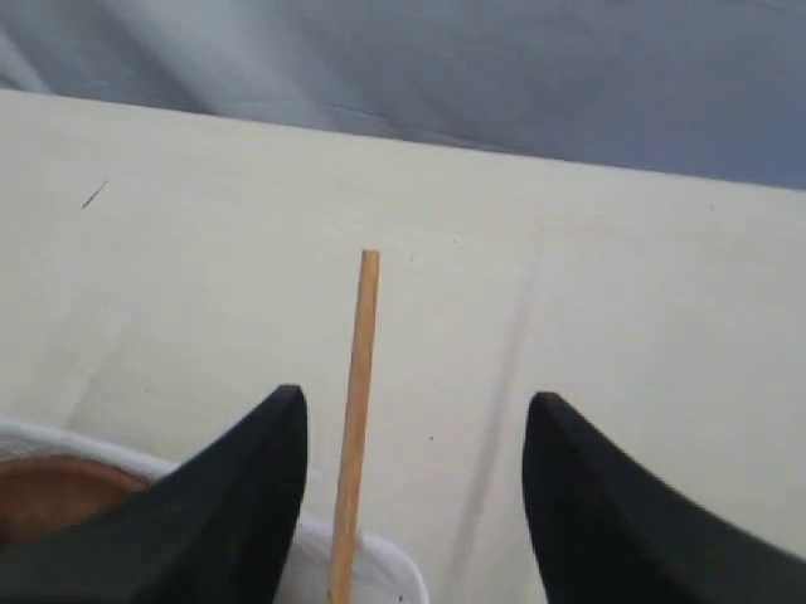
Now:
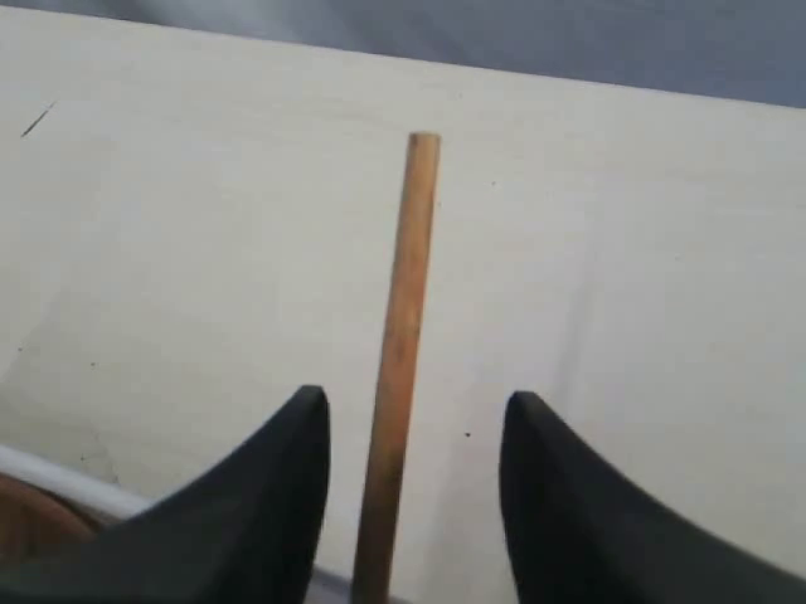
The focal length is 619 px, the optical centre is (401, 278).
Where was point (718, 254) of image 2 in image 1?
[615, 288]
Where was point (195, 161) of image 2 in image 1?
[219, 225]
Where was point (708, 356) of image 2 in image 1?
[605, 365]
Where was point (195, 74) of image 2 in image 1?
[217, 155]
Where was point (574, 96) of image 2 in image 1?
[511, 165]
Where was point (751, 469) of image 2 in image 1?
[632, 447]
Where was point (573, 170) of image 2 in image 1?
[509, 225]
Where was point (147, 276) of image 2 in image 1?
[185, 316]
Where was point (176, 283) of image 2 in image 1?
[208, 321]
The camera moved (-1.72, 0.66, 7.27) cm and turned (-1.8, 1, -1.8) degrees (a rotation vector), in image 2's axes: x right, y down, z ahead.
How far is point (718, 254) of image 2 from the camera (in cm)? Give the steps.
In image 1: (615, 288)
Lens distortion: small
With the camera's turn undone = (615, 288) rotated by (1.8, -1, 1.8) degrees = (603, 275)
Shift in x = 603 - 718 = -115 px
Pixels from centre = 603 - 401 = 202 px
Depth = (focal length * move right - pixels from centre * move ahead) / shift = (619 * (-1.72) - 202 * 7.27) / (-115) = (-1064.68 - 1468.54) / (-115) = -2533.22 / (-115) = 22.0 cm
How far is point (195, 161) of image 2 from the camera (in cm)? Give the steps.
In image 1: (219, 225)
Lens distortion: small
With the camera's turn undone = (219, 225) rotated by (1.8, -1, 1.8) degrees = (209, 199)
Shift in y = 199 - 161 = 38 px
Pixels from centre = 199 - 278 = -79 px
Depth = (focal length * move down - pixels from centre * move ahead) / shift = (619 * 0.66 - (-79) * 7.27) / 38 = (408.54 - (-574.33)) / 38 = 982.87 / 38 = 25.9 cm
